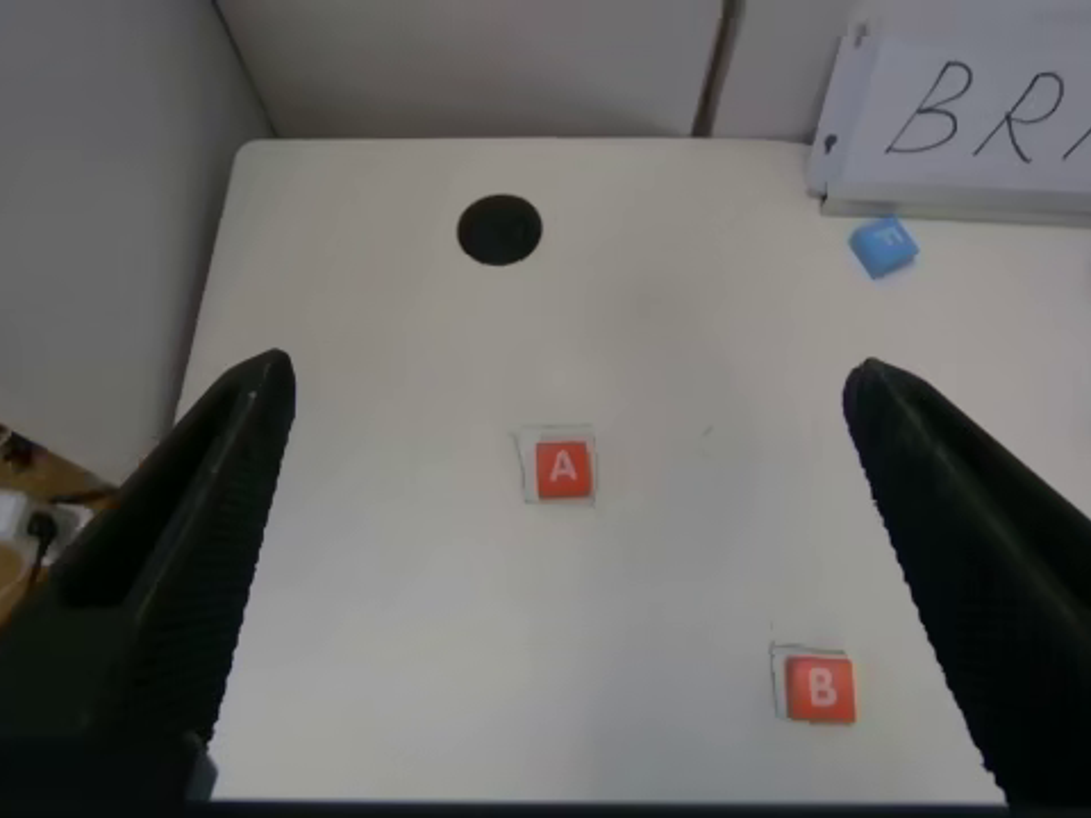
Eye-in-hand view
Prompt: Suppose the picture is shown in a mirror. Does the square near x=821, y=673 then appear on the left?
Response: Yes

Prompt: A hand reaching in from which edge of the photo is more likely to knock the square, left or right?
Response: Right

